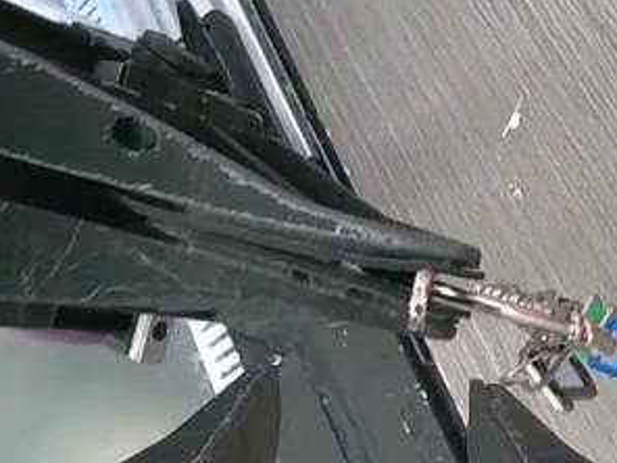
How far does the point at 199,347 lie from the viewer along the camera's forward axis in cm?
52.4

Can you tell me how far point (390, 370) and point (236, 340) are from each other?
4.26 inches

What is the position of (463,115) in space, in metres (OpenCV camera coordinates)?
(0.086, -0.063, 0.449)

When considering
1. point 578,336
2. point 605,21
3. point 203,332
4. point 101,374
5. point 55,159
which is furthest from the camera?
point 101,374

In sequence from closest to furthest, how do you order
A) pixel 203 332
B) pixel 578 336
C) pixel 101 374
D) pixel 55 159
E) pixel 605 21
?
pixel 55 159 < pixel 578 336 < pixel 605 21 < pixel 203 332 < pixel 101 374

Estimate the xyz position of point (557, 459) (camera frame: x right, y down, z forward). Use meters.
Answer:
(0.030, 0.028, 0.096)

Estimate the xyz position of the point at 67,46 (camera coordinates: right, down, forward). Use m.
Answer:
(-0.056, -0.043, 0.201)

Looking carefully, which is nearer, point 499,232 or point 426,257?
point 426,257

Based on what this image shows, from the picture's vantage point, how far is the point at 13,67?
0.16 meters

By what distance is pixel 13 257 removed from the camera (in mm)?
168

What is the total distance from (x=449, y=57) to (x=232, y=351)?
0.22 meters

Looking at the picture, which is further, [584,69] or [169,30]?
[169,30]

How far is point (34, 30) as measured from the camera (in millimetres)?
196

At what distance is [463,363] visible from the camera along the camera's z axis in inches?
16.71

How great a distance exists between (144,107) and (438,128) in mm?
279

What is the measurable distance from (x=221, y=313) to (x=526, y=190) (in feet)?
0.91

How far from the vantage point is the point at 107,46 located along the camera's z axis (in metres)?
0.20

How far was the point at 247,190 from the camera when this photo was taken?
0.588 ft

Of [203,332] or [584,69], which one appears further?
[203,332]

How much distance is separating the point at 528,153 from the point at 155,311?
29.1 cm

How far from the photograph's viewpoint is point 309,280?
0.595ft

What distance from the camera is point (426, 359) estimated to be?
44.5 cm

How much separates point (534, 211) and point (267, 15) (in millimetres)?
226
